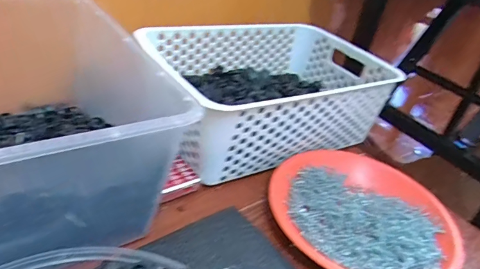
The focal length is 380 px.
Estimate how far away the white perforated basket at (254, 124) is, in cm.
50.9
